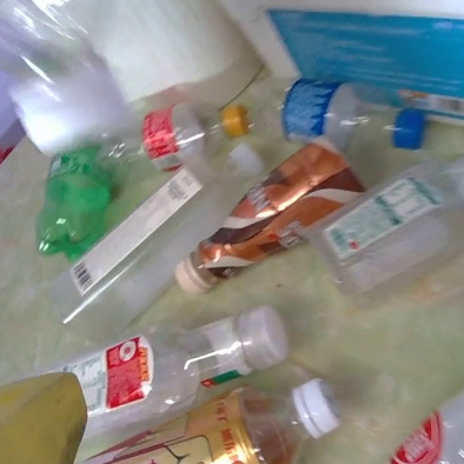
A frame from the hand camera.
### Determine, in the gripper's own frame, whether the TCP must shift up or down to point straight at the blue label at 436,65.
up

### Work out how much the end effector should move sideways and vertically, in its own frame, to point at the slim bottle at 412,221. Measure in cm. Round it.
7 right, then 5 down

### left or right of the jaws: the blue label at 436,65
right

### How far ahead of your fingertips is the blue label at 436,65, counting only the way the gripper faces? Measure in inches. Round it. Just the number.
10

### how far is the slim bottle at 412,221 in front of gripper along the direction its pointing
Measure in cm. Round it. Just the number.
18

